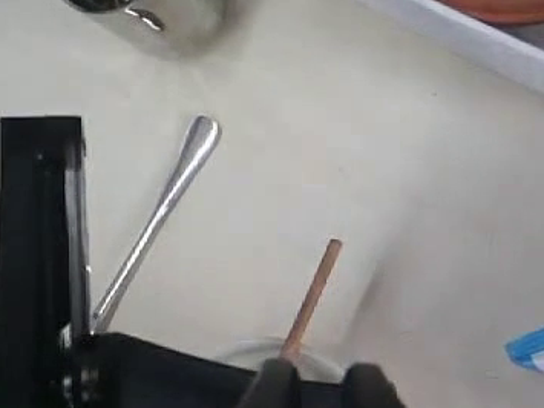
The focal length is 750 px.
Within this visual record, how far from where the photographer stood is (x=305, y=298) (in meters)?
0.396

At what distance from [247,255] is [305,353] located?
64mm

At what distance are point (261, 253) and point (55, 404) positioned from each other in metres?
0.258

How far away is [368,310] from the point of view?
38.8cm

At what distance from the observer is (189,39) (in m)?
0.414

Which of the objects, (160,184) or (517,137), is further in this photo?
(160,184)

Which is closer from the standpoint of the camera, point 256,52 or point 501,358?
point 501,358

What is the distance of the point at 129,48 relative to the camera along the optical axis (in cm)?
45.0

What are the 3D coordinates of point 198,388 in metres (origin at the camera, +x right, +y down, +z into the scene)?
(-0.015, 0.039, 0.158)

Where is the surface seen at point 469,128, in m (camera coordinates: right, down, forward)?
(0.100, -0.039, 0.382)

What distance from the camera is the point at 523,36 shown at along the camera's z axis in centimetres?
37.3

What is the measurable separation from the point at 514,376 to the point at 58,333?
0.869ft

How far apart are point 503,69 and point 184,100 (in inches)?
6.95

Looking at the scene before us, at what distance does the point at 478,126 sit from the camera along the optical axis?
0.381 metres

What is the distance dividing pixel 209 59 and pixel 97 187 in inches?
3.91

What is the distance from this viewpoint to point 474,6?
13.10 inches

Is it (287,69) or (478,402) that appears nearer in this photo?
(478,402)

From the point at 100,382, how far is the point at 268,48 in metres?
0.292

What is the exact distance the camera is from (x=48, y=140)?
0.554 feet

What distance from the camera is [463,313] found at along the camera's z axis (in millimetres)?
372

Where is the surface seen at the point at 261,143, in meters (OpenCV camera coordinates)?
(-0.006, -0.033, 0.417)
